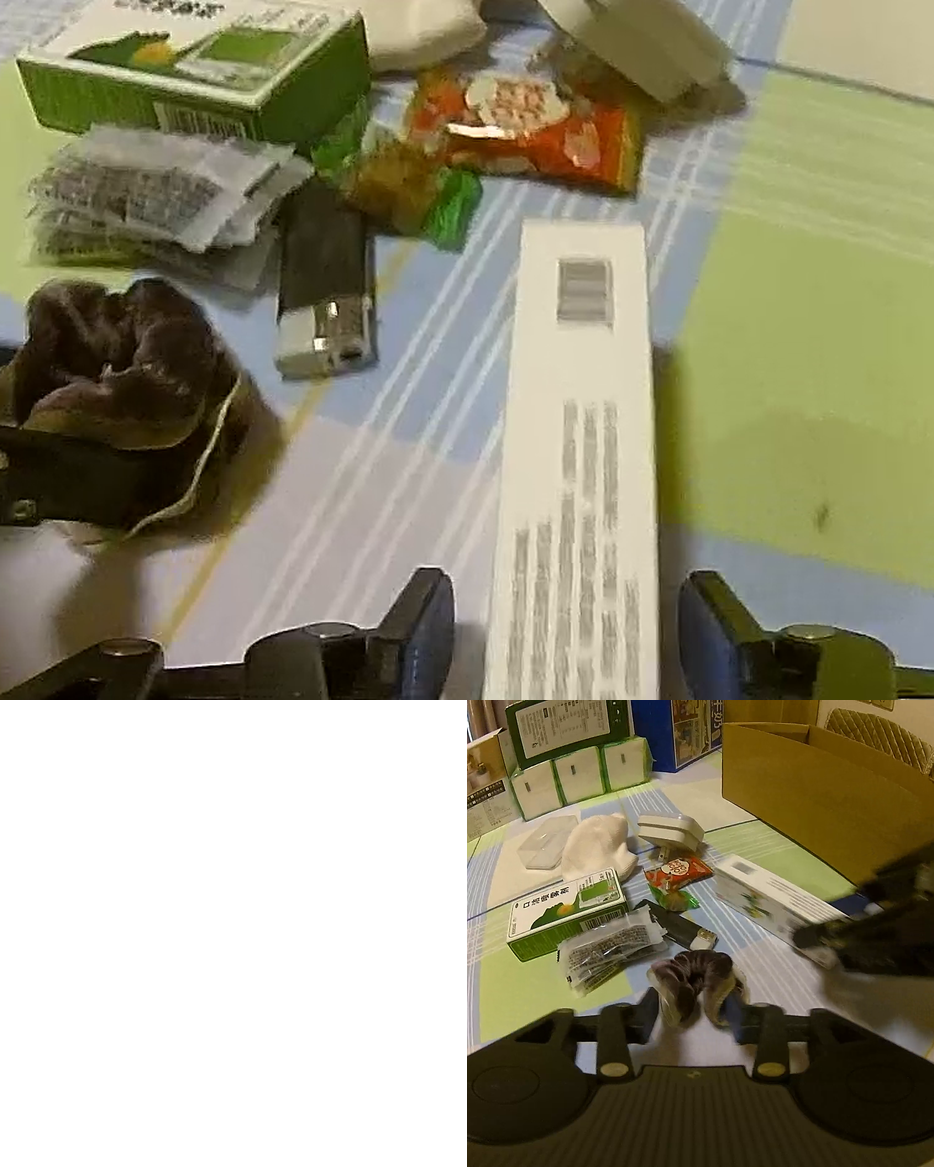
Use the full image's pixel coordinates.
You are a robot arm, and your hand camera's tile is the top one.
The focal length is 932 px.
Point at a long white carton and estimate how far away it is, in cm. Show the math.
Pixel: (575, 505)
Edges: (496, 532), (659, 535)
Size in pixels = sqrt((659 - 496)^2 + (535 - 532)^2) = 163 px
Physical size ≈ 2.4 cm
Distance = focal length * physical size / size in pixels = 932 * 2.4 / 163 = 13.7 cm
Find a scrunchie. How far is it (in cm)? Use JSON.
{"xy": [124, 344], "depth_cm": 18.2}
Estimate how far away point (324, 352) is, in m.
0.213
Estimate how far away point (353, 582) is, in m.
0.184
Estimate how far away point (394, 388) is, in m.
0.215
